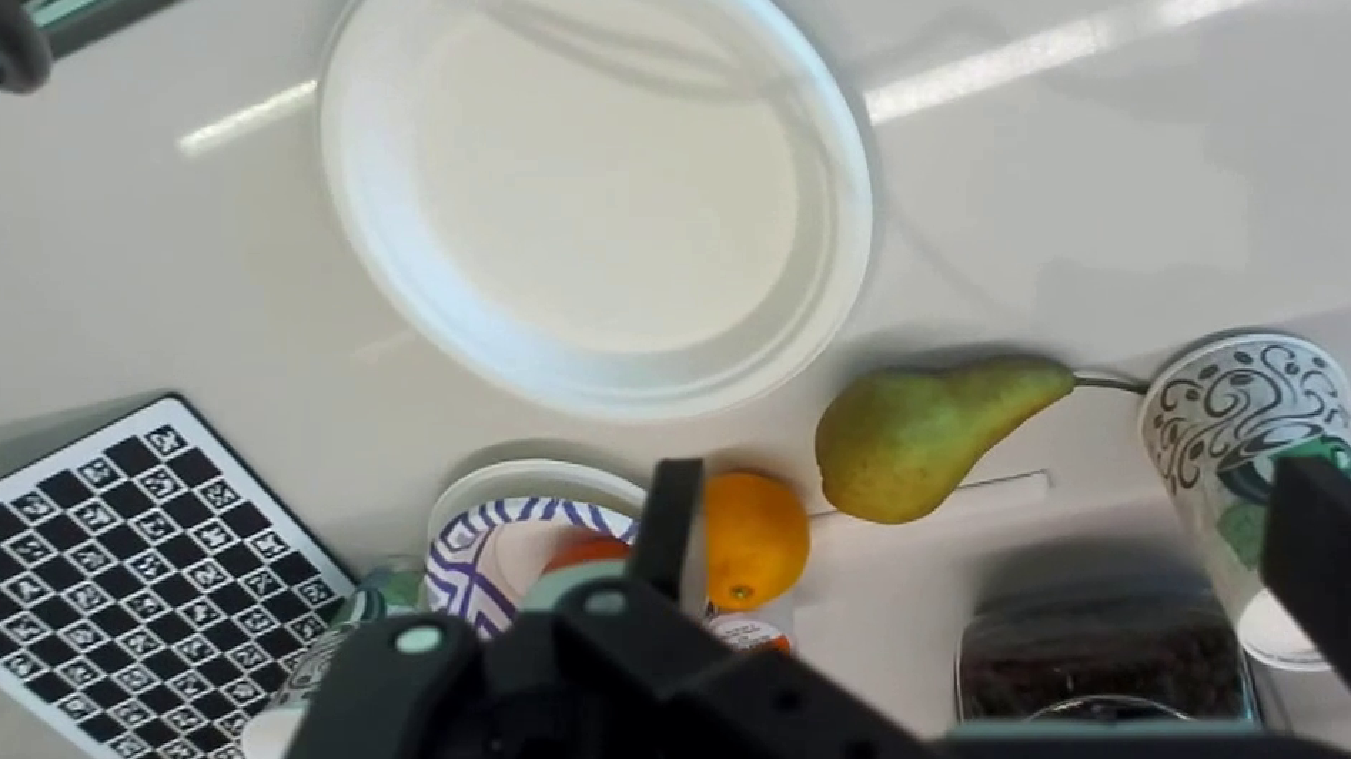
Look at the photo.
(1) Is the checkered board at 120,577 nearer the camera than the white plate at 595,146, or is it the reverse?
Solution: Should be the white plate.
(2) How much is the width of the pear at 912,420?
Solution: roughly 54 millimetres
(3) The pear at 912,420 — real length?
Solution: Maybe 96 millimetres.
